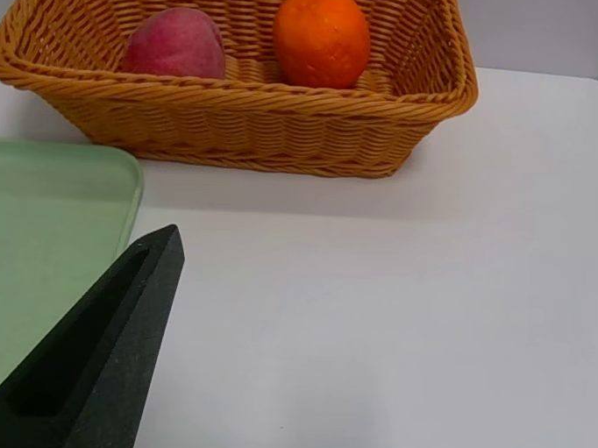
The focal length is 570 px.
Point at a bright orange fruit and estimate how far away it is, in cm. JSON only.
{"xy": [321, 30], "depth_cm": 39.9}
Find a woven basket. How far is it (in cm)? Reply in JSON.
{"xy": [247, 122], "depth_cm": 36.0}
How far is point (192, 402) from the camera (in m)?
0.30
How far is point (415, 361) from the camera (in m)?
0.33
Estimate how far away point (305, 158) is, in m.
0.40
